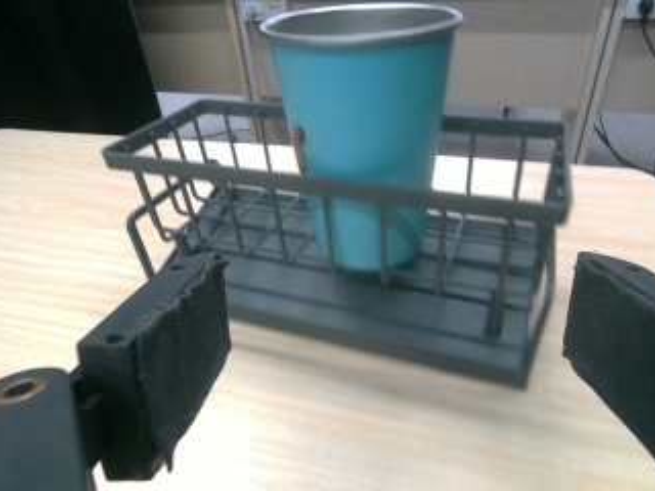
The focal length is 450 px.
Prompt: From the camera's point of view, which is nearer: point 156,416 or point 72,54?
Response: point 156,416

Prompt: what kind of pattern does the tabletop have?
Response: light wood grain

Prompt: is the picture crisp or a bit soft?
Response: it's a bit soft and blurry.

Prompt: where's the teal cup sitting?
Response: it's sitting inside the dark grey wire rack.

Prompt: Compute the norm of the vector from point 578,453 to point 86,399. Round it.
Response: 21 centimetres

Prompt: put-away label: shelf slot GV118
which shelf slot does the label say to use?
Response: the label says shelf slot GV118.

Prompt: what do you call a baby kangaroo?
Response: a joey

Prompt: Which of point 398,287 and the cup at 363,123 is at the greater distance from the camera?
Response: point 398,287

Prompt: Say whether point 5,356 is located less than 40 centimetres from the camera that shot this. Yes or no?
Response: yes

